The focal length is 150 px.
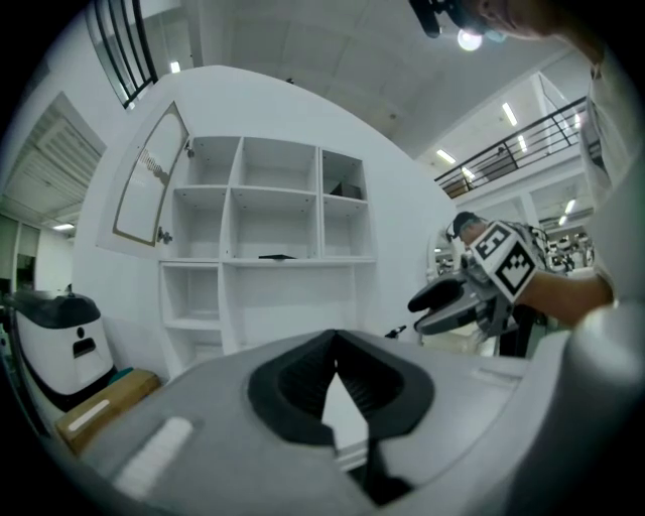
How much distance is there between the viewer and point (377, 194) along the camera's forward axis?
46.12 inches

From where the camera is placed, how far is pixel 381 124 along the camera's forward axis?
3.77 metres

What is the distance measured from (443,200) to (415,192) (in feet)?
2.06

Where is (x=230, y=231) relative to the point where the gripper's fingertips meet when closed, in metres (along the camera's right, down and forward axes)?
(-0.455, -0.168, 0.519)

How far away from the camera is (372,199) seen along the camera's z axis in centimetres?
114.2

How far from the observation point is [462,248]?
147.7 centimetres

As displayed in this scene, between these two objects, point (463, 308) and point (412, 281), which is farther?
point (412, 281)

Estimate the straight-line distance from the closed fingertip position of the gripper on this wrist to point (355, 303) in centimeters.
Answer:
90.1

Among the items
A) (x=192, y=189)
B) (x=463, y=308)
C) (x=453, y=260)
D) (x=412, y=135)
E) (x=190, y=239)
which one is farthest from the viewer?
(x=412, y=135)

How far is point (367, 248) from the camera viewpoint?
0.83 meters

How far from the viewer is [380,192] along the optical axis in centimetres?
118.5

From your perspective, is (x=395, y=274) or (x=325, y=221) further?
(x=395, y=274)

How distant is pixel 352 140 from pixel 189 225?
56.29 inches

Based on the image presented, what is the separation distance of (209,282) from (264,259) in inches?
16.35

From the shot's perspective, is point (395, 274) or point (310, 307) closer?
point (310, 307)

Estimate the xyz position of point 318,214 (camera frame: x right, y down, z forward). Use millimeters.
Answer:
(-40, -197, 699)

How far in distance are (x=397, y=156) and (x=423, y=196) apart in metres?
0.51

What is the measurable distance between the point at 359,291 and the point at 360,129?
5.145 feet

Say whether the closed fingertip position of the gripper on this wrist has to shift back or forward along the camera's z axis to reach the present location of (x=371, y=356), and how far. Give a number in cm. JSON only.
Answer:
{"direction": "back", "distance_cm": 3.9}

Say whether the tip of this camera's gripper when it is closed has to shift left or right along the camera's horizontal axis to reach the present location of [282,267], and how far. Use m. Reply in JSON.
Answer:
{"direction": "left", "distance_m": 0.261}

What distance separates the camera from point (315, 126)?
1.09 metres

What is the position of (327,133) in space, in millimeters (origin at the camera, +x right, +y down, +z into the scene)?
(-4, -1061, 1111)

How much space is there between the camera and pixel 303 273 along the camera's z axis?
0.88m

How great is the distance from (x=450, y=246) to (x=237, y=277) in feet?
6.54

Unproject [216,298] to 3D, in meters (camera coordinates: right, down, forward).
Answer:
(-0.593, 0.228, 0.694)

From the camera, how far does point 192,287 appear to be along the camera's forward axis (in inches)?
25.76

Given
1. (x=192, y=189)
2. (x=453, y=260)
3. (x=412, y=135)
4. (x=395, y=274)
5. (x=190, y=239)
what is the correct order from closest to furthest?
(x=192, y=189)
(x=190, y=239)
(x=395, y=274)
(x=453, y=260)
(x=412, y=135)
